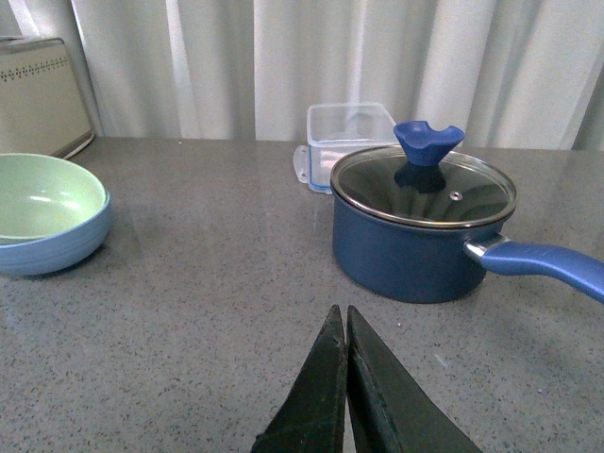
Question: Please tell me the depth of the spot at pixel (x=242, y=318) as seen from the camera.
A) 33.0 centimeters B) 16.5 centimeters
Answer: A) 33.0 centimeters

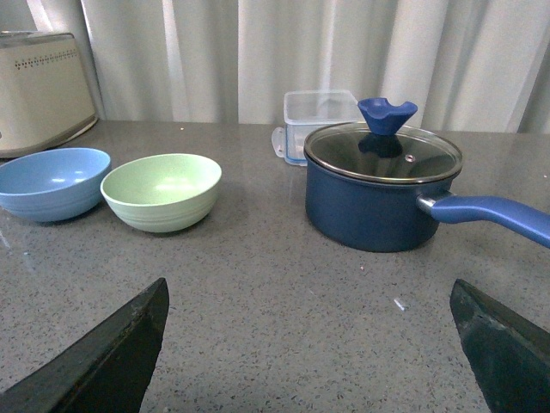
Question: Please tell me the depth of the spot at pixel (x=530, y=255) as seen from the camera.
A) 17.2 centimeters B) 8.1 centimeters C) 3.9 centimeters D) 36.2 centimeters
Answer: D) 36.2 centimeters

